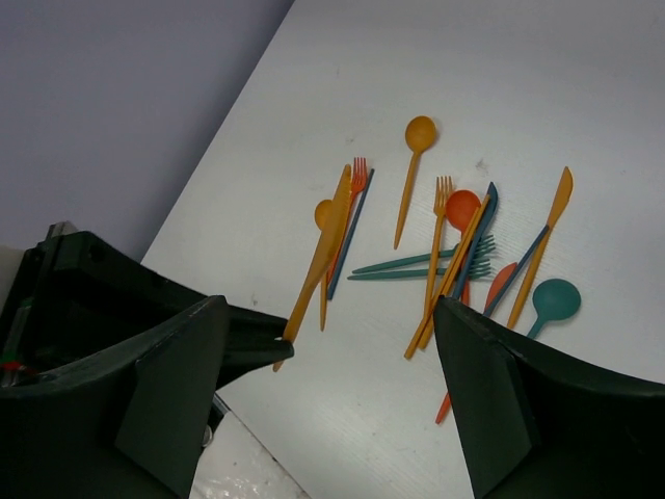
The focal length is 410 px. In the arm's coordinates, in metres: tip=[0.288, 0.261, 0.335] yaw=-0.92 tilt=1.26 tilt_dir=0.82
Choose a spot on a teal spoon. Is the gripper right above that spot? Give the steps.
Teal spoon: at (557, 300)
Going straight down, the gripper lands at: (486, 367)
Offset right in the image ≈ 0.076 m
Offset up in the image ≈ 0.059 m
Image right, in the arm's axes = (cos(yaw), sin(yaw)) = (cos(-0.92), sin(-0.92)) = (0.606, -0.796)
Image up, in the arm's axes = (-sin(yaw), cos(yaw)) = (0.796, 0.606)
Move = offset right × image right + offset up × image up = 0.076 × (0.606, -0.796) + 0.059 × (0.796, 0.606) = (0.093, -0.025) m
Goal = tip + move = (0.288, 0.261) + (0.093, -0.025) = (0.381, 0.236) m
Length of the move = √(0.093² + (-0.025)²) = 0.096 m
Lined up (within 0.02 m)? 0.096 ≥ 0.02, so no
